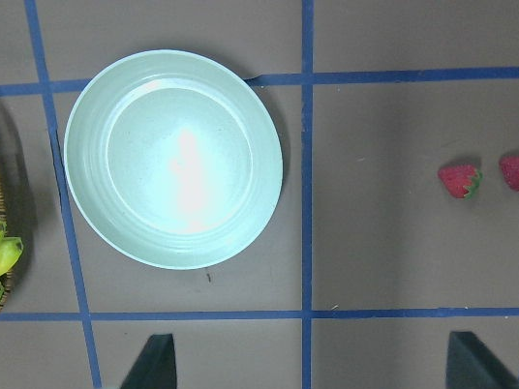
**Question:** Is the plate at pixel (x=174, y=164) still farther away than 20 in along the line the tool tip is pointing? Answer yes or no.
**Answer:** no

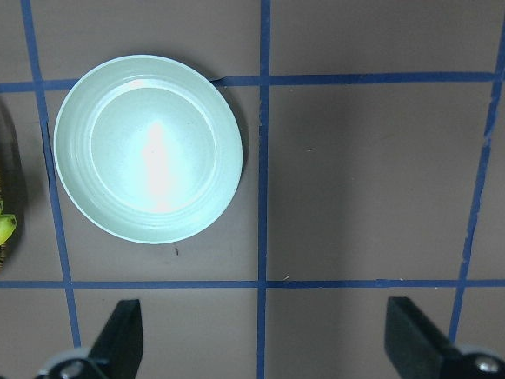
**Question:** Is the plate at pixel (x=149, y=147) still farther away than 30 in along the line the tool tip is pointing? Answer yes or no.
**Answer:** no

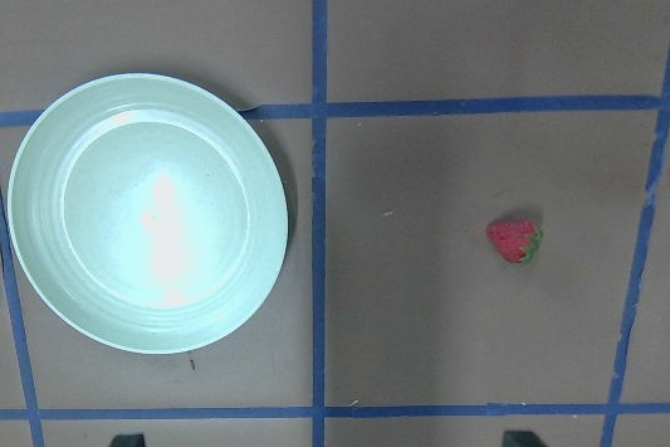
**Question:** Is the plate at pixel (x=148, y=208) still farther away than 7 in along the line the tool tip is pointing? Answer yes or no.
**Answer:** yes

